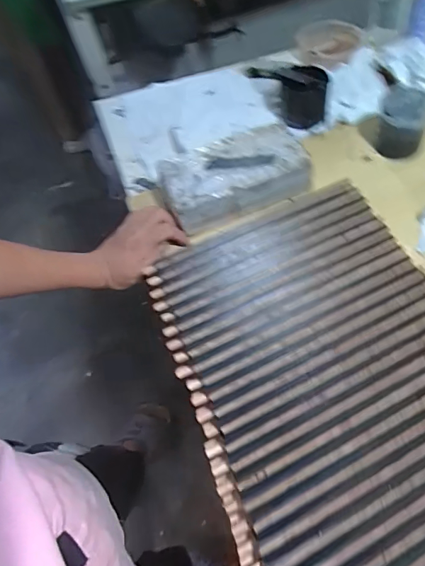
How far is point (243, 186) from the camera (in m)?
0.584
